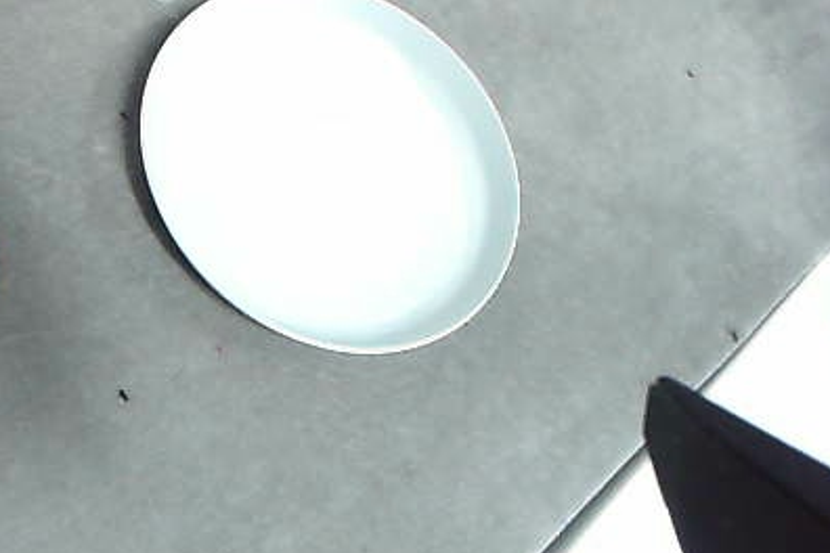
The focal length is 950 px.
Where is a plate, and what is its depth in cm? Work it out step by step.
Position in the image: (332, 164)
Edges: (184, 20), (475, 310)
Size in the image = sqrt((475 - 184)**2 + (310 - 20)**2) = 411 px
Actual size ~ 18.8 cm
Depth = focal length * actual size / size in the image = 950 * 18.8 / 411 = 43.5 cm
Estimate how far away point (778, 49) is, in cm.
61.9
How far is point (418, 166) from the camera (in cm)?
46.6
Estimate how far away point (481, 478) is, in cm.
41.2
